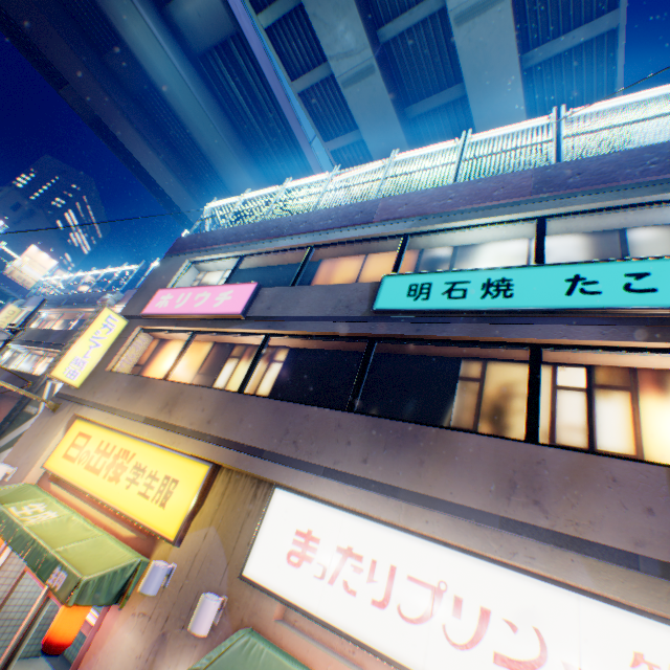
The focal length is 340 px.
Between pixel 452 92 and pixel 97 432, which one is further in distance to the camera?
pixel 452 92

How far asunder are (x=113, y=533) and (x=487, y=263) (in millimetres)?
9401

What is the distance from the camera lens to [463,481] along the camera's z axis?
4383 millimetres

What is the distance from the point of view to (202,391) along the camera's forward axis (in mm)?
7602

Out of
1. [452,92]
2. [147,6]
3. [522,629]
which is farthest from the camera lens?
[147,6]

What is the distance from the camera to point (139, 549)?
620cm

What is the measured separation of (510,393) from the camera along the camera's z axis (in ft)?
17.6

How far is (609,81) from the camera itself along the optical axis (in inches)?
576

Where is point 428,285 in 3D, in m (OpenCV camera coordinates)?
(1.82, -0.96, 6.49)

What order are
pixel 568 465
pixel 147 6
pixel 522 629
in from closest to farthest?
1. pixel 522 629
2. pixel 568 465
3. pixel 147 6

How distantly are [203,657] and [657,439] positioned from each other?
622 cm

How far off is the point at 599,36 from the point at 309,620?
847 inches

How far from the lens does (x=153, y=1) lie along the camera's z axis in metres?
18.3

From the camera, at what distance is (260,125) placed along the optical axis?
22844 millimetres

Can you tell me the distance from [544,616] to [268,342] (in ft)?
21.0

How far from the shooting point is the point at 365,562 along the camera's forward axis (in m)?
4.41

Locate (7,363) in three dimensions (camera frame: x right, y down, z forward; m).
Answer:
(-23.42, 2.06, 23.98)

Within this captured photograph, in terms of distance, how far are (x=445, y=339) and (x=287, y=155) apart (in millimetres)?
23056

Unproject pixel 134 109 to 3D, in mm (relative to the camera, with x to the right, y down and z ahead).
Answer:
(-14391, -16194, 24047)

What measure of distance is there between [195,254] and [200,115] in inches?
602

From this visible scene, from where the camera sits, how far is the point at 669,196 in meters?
5.59

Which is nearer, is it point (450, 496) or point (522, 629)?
point (522, 629)

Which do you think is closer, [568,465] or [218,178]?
[568,465]
